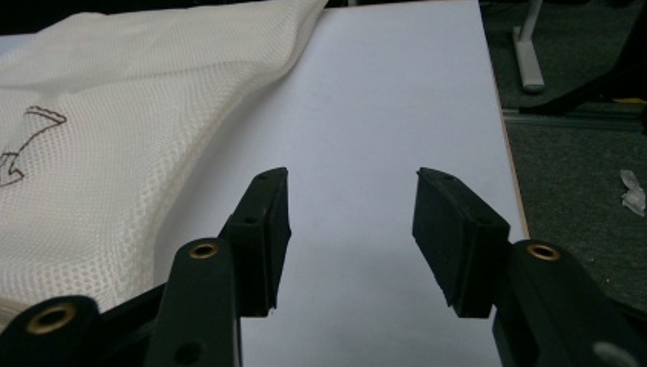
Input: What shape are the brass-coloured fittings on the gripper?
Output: round, ring-like
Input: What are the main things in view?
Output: gripper jaws, white mesh fabric, white tabletop, dark floor
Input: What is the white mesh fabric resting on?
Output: The white mesh fabric is resting on the white tabletop.
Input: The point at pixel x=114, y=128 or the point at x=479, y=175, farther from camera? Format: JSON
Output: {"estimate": "point at pixel x=114, y=128"}
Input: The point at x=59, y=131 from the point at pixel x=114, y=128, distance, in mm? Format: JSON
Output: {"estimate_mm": 53}
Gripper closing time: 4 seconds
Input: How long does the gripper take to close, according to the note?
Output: The gripper takes 4 seconds to close.
